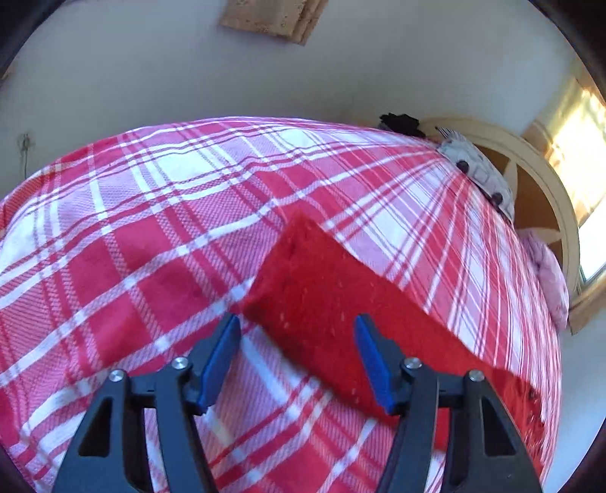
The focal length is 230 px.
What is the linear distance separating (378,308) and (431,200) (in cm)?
29.0

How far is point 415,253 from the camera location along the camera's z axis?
0.715 ft

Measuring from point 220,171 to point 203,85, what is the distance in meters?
0.913

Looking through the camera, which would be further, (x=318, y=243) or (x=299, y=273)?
(x=318, y=243)

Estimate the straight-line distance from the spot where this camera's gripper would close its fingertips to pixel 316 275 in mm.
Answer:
28

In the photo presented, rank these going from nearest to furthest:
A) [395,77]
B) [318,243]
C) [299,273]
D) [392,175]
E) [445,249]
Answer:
[299,273], [318,243], [445,249], [392,175], [395,77]

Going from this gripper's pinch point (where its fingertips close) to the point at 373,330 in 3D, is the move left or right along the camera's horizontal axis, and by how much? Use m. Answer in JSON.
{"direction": "right", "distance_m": 0.035}

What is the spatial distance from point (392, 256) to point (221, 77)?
101.8cm

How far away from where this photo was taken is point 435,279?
0.214m

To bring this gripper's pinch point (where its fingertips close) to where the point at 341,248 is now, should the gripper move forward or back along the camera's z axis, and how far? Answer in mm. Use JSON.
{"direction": "forward", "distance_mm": 33}

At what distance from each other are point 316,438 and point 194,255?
0.115m

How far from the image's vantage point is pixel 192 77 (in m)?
0.650

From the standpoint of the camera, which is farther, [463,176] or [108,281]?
[463,176]

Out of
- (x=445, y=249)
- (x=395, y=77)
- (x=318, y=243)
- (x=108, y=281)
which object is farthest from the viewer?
(x=395, y=77)

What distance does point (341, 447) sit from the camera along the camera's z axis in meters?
0.089

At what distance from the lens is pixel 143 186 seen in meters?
0.128

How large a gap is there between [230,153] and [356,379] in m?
0.197

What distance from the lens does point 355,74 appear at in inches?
44.57

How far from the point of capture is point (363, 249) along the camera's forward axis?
180 millimetres

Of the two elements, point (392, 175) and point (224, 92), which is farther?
point (224, 92)

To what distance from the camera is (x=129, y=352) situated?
0.077m

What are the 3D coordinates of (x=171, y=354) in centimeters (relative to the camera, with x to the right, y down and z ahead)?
(-5.5, 4.2, 8.6)

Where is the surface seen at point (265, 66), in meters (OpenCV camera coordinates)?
(-0.140, -0.885, 0.792)

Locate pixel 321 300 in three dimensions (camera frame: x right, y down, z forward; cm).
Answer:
(1.4, 2.4, 12.8)

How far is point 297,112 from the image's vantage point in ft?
3.850

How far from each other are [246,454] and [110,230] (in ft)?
0.450

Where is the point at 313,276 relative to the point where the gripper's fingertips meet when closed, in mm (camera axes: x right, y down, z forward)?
(11, -24, 4)
